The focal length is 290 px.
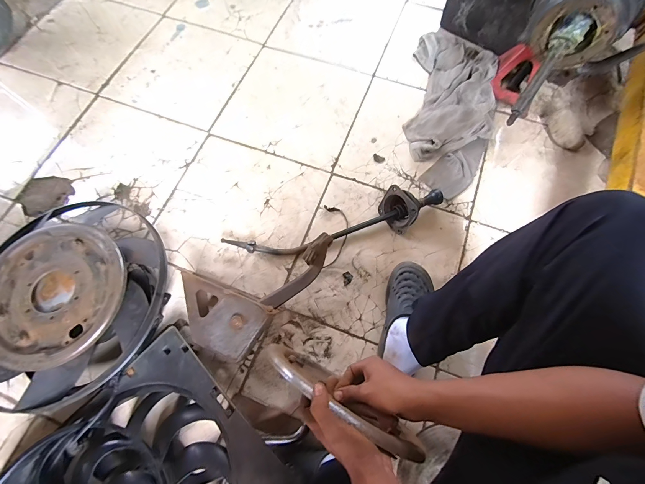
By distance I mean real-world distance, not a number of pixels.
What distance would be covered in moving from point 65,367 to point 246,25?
109.3cm

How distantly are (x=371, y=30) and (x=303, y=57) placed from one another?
10.18 inches

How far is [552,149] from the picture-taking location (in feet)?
2.807

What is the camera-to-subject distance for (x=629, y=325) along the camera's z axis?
1.148 ft

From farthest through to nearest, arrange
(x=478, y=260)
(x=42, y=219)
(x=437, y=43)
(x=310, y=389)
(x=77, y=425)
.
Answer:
(x=437, y=43) → (x=42, y=219) → (x=77, y=425) → (x=478, y=260) → (x=310, y=389)

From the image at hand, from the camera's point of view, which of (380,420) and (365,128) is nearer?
(380,420)

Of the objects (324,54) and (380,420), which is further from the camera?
(324,54)

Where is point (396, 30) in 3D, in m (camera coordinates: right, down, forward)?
(0.253, -0.725, 1.008)

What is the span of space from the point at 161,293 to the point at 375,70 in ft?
3.007

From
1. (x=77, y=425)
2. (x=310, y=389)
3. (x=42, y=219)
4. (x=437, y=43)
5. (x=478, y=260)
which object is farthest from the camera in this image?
(x=437, y=43)

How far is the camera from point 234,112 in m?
0.892

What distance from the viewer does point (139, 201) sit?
2.651 ft

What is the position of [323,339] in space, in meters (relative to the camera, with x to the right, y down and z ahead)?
(0.001, 0.232, 0.696)

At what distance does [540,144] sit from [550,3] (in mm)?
386

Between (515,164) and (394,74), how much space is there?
0.469 meters

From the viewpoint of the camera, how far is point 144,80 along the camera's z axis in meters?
0.908

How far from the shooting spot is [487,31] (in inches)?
36.16

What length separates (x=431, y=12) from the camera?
102.4 cm

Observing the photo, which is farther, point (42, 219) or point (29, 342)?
point (42, 219)

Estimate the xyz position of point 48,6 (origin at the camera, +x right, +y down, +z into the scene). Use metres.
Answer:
(-0.909, -0.779, 0.973)

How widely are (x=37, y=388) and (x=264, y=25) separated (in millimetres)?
1158

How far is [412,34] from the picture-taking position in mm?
1005

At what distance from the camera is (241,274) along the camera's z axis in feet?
2.461
